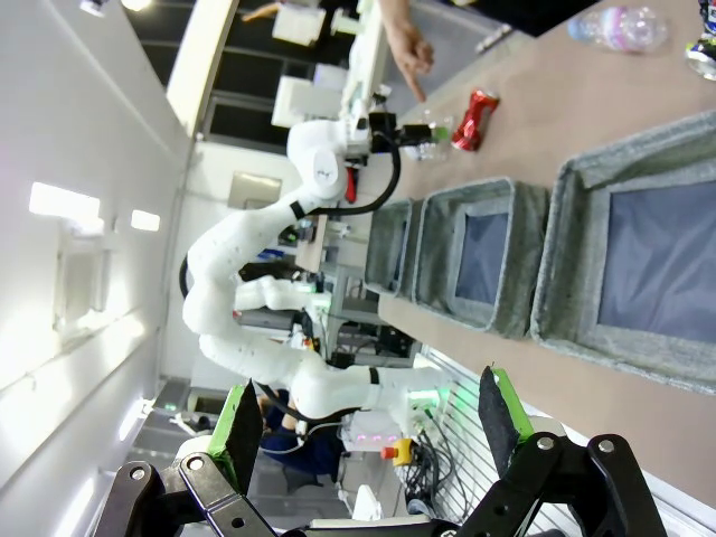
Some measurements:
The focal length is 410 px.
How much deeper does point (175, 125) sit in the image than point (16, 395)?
3.30 metres
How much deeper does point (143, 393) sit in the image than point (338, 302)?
2.40 metres
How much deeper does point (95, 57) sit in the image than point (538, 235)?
1.80 metres
